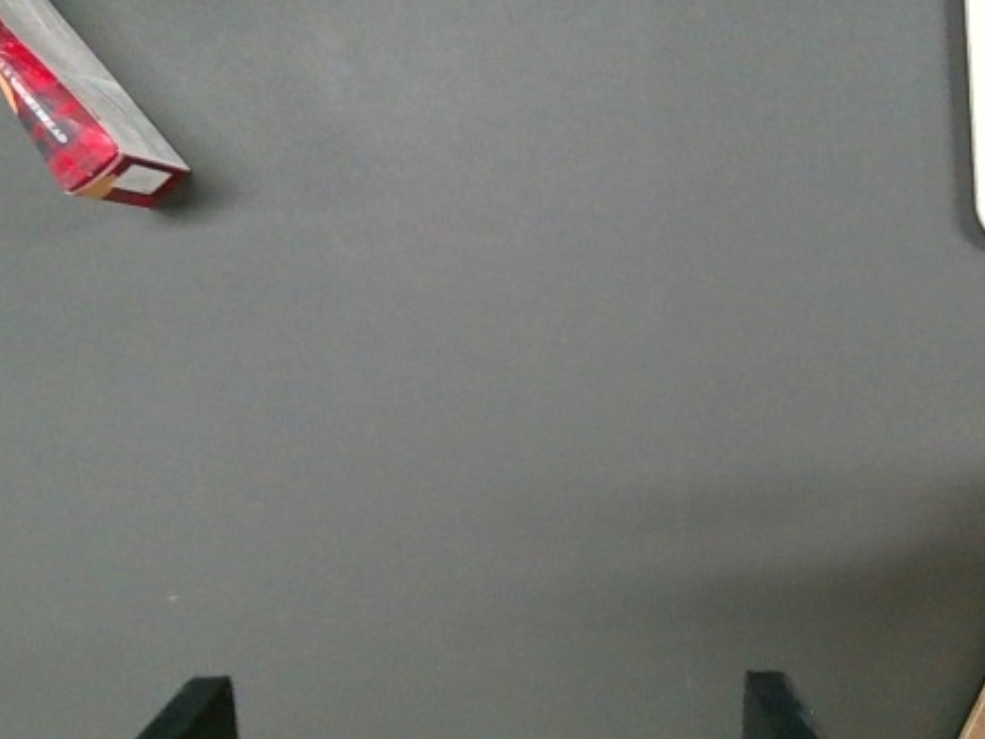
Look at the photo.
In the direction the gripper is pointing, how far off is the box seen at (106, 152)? 14.0 inches
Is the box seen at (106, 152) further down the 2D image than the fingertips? No
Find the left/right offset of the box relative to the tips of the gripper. 9.3 inches to the left
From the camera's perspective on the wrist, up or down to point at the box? Up
